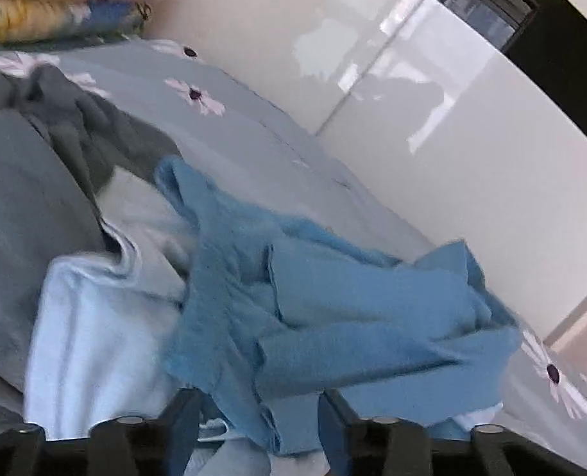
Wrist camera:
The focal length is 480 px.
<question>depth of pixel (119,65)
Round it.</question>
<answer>0.74 m</answer>
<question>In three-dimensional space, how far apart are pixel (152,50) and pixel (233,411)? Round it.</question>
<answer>0.88 m</answer>
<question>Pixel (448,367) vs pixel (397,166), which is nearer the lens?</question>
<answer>Pixel (448,367)</answer>
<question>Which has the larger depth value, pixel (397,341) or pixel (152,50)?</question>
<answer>Pixel (152,50)</answer>
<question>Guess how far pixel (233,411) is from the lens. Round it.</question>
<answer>0.20 m</answer>
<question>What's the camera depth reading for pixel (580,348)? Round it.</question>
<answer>2.68 m</answer>
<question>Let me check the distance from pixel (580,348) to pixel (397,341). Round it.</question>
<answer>3.10 m</answer>
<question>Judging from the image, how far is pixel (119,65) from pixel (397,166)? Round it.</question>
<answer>0.87 m</answer>
